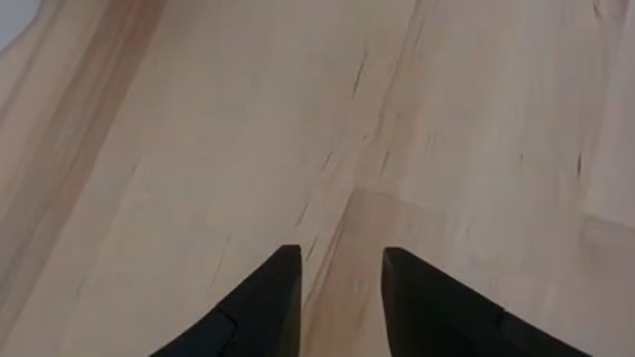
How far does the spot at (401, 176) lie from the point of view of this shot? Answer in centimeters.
22
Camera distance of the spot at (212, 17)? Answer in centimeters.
24
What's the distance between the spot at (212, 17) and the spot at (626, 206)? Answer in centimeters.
20
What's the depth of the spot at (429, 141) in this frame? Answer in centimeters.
22
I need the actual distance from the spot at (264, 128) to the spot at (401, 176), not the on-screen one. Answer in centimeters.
6
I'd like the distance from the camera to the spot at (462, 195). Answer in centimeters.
21
